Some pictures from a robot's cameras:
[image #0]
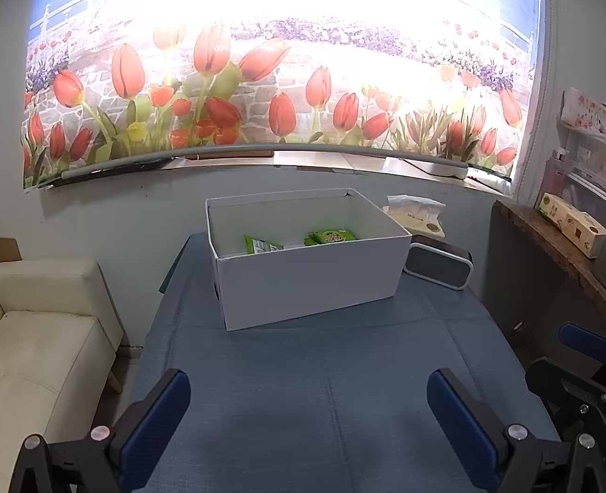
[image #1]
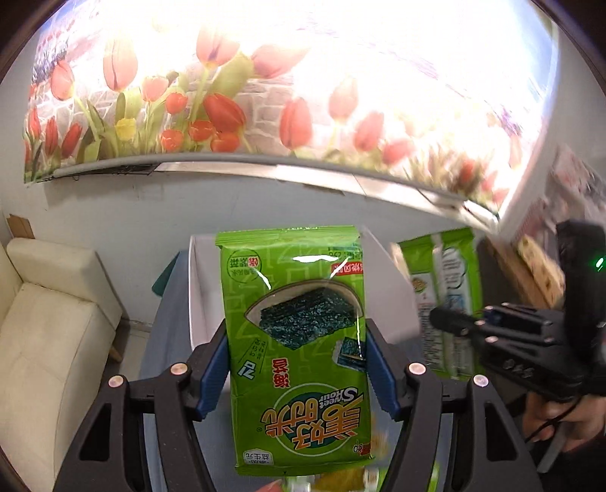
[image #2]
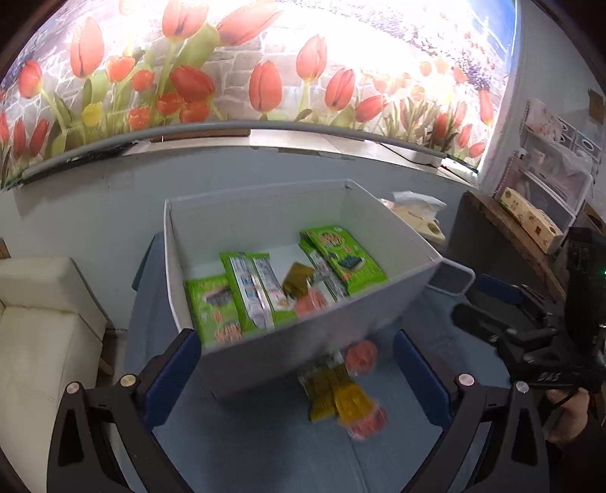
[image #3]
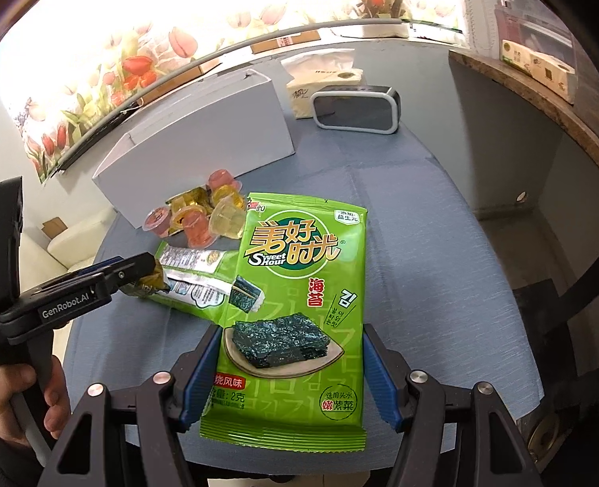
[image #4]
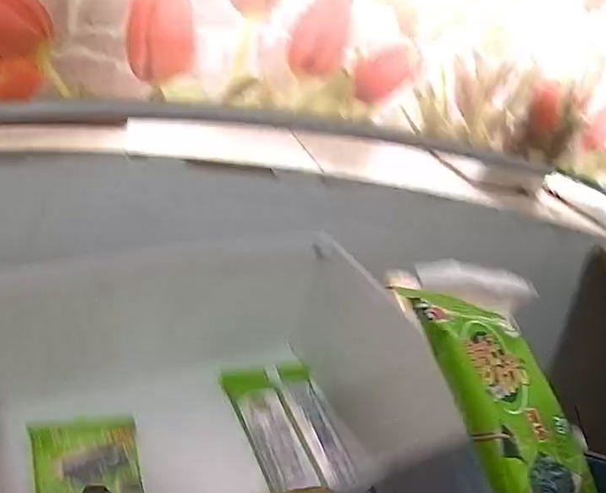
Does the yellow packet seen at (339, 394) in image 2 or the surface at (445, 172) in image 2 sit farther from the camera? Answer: The surface at (445, 172) in image 2
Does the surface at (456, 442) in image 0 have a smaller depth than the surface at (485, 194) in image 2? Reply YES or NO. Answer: YES
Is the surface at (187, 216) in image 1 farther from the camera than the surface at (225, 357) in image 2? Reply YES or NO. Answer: YES
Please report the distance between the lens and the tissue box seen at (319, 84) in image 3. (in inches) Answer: About 14.1 in
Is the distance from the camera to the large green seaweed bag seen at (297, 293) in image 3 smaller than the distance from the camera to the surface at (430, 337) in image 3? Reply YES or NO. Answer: YES
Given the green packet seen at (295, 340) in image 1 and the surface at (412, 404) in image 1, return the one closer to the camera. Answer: The surface at (412, 404) in image 1
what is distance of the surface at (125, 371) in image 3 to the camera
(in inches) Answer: About 7.2 in
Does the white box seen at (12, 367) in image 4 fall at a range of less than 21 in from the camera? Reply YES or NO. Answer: YES
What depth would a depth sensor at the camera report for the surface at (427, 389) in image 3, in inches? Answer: About 2.4 in
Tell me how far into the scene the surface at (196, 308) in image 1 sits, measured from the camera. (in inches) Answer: About 9.6 in
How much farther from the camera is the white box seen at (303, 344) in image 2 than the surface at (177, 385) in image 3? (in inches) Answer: 5.1 in
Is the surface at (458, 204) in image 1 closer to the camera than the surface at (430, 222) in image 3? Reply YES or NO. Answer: NO
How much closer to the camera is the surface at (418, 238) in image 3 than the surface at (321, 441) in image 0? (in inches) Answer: 1.7 in
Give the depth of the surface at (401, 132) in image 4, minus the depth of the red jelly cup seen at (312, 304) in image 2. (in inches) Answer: 10.6 in
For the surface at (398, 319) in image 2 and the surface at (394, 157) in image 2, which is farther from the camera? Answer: The surface at (394, 157) in image 2
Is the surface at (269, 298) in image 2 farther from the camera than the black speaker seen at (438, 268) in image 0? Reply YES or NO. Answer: NO
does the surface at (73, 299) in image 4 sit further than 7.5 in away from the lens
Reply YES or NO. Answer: YES
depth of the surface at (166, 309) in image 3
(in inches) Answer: About 8.8 in
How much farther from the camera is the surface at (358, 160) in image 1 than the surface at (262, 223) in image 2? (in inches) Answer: 3.8 in
